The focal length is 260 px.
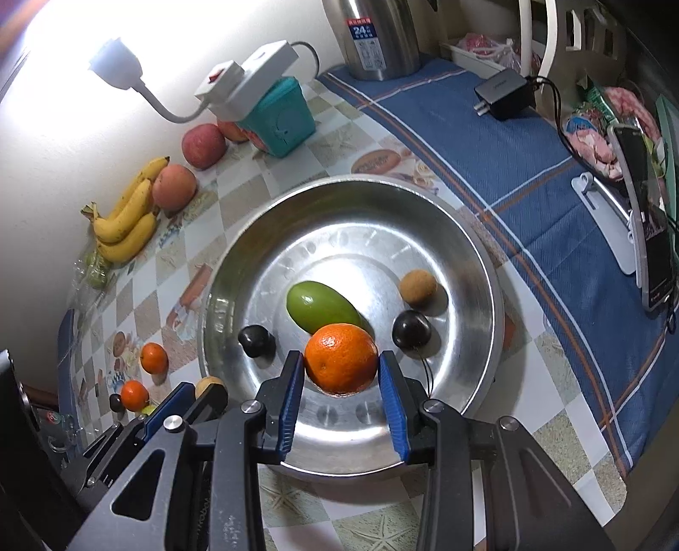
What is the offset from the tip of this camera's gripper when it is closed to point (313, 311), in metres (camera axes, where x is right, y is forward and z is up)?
(-0.018, 0.047, 0.023)

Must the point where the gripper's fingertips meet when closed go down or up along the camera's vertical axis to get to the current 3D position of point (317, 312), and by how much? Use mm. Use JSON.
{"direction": "up", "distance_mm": 22}

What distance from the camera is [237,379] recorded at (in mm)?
200

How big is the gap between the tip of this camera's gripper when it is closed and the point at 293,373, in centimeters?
3.6

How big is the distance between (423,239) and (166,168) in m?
0.361

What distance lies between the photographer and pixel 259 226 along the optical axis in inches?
8.85

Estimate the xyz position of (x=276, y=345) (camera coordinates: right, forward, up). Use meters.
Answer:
(-0.052, 0.213, -0.046)

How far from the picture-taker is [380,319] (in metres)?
0.193

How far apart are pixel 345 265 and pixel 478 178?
0.496 ft

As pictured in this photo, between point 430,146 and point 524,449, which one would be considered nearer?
point 524,449

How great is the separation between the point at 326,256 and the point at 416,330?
4.01 inches

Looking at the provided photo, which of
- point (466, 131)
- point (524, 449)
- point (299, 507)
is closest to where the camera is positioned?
point (524, 449)

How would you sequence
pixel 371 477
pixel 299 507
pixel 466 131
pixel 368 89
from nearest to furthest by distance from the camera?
pixel 371 477 < pixel 299 507 < pixel 466 131 < pixel 368 89

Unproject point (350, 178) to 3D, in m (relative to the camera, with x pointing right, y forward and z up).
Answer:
(0.011, 0.203, 0.094)

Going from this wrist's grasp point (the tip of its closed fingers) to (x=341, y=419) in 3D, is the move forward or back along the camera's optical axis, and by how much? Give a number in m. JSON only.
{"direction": "forward", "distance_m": 0.047}

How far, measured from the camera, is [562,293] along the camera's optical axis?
0.489 ft

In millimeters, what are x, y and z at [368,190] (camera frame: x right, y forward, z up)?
(25, 201, 83)

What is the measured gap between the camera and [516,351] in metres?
0.151

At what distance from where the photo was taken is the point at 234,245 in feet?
0.726

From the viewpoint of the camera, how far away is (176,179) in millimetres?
292

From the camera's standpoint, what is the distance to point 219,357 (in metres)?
0.203

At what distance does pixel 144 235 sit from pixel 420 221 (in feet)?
1.320

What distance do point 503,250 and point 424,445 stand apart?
174mm

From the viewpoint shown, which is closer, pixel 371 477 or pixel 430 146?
pixel 371 477

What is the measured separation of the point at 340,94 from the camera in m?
0.313

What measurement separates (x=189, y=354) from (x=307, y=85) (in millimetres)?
462

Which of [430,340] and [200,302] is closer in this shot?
[430,340]
